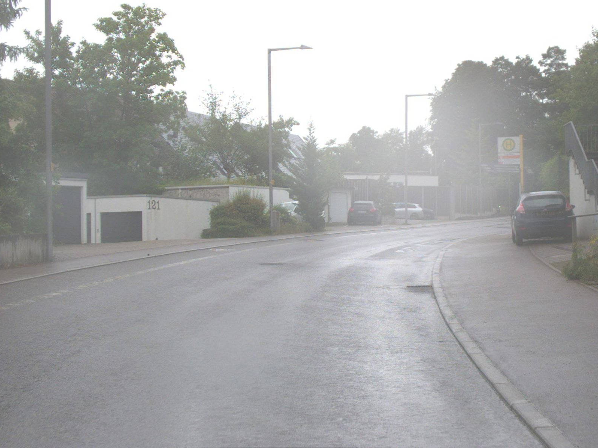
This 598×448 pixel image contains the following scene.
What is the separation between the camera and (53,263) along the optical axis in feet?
96.6

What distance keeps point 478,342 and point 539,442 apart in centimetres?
559

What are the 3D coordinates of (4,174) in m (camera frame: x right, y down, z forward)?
(-7.16, -1.20, 30.98)

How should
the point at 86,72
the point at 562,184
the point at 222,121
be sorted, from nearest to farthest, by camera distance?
the point at 562,184 < the point at 86,72 < the point at 222,121

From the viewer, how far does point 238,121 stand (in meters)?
73.7

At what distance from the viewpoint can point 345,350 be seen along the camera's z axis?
45.5ft

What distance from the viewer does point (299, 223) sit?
58.3m

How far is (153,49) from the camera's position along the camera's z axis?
6368 cm

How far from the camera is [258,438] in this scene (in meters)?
8.64

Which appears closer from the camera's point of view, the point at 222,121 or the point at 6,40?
the point at 6,40

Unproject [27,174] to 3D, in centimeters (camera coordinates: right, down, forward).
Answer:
(-664, -120, 3123)

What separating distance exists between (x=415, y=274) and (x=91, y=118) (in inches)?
1671

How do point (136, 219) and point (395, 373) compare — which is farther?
point (136, 219)

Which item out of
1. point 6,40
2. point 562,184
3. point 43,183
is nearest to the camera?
point 43,183

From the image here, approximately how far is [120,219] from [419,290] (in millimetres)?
37854

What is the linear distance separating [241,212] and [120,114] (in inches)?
696

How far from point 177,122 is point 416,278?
4329 centimetres

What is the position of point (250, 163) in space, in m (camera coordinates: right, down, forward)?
(-2.77, -3.45, 73.01)

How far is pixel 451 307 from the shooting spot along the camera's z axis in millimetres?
18697

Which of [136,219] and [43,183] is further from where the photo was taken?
[136,219]

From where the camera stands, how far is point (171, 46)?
212 ft

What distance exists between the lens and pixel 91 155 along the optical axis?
6853cm

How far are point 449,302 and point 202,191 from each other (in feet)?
147
